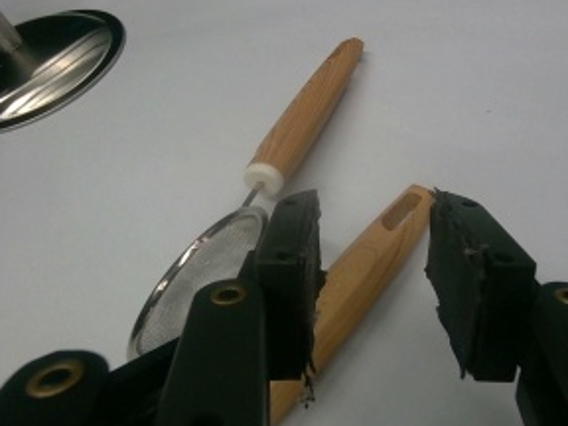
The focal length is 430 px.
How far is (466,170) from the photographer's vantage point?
0.632ft

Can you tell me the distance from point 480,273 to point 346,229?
0.394 ft

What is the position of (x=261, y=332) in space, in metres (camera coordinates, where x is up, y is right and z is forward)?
(-0.018, -0.003, 0.065)

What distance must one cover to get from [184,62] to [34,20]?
167 mm

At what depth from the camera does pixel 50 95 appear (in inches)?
12.16

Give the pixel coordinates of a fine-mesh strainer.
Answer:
[241,239]

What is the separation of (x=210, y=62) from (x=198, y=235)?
140 millimetres

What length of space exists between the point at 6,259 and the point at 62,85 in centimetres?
13.8

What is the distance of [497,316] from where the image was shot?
7.1cm

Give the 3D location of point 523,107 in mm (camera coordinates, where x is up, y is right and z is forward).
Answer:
(54, 122, 205)

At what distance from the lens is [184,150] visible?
0.814 feet

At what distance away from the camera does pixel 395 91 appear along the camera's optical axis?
0.769 ft

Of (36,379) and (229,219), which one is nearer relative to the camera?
(36,379)

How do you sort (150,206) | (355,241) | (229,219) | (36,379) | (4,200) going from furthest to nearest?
(4,200)
(150,206)
(229,219)
(355,241)
(36,379)

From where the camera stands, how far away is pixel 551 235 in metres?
0.164

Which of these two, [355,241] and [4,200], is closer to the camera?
[355,241]

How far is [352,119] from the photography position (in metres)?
0.230

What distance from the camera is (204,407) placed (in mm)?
52
